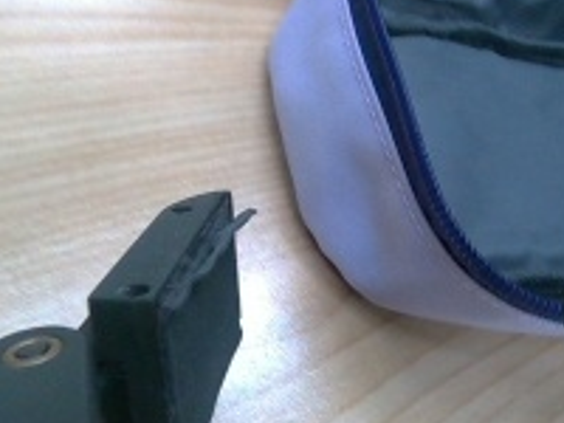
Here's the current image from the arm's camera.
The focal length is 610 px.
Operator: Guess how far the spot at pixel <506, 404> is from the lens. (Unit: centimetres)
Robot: About 14 cm
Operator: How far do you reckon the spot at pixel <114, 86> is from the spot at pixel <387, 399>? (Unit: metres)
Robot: About 0.10 m
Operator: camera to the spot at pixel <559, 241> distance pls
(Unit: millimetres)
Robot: About 159 mm
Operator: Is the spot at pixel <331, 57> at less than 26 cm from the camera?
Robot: Yes
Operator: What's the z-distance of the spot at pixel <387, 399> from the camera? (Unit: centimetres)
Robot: About 13 cm
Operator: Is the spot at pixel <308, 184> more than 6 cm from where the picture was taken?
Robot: Yes
